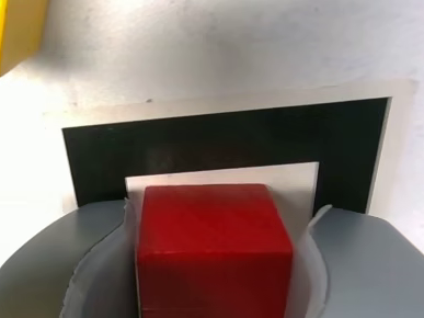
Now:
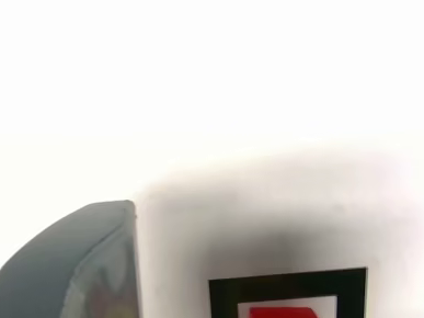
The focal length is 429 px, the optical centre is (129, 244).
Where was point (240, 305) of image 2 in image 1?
[131, 181]
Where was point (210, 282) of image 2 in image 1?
[66, 131]
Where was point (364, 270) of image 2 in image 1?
[383, 102]
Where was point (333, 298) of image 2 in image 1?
[312, 165]
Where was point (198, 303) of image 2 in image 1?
[51, 178]
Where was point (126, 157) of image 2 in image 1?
out of view
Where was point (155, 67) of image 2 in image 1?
out of view
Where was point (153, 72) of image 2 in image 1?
out of view
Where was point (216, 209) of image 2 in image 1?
out of view
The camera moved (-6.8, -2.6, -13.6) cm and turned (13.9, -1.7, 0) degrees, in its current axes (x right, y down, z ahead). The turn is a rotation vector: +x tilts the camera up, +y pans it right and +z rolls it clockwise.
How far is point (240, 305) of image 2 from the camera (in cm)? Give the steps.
Same point in image 1: (131, 181)
Lens distortion: small
Without the rotation = (131, 181) rotated by (-13.9, 1.7, 0) degrees = (144, 286)
Disparity in x = 144 - 240 = -96 px
Pixels from centre = 144 - 129 = 15 px
Depth = (focal length × move right - pixels from centre × move ahead) / disparity = (429 × (-6.8) - 15 × (-13.6)) / (-96) = (-2917.2 - (-204)) / (-96) = -2713.2 / (-96) = 28.3 cm
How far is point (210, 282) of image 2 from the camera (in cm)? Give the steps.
Same point in image 1: (66, 131)
Lens distortion: small
Without the rotation = (66, 131) rotated by (-13.9, 1.7, 0) degrees = (81, 238)
Disparity in x = 81 - 210 = -129 px
Pixels from centre = 81 - 129 = -48 px
Depth = (focal length × move right - pixels from centre × move ahead) / disparity = (429 × (-6.8) - (-48) × (-13.6)) / (-129) = (-2917.2 - 652.8) / (-129) = -3570 / (-129) = 27.7 cm
